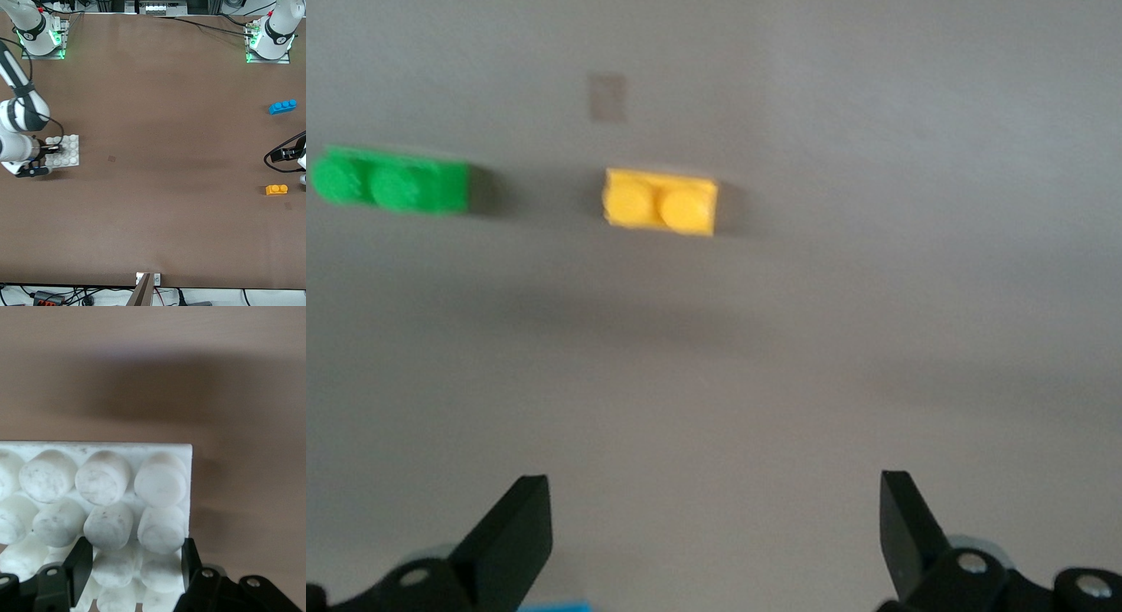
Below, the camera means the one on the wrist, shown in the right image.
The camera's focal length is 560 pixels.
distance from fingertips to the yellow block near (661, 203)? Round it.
Roughly 20 cm
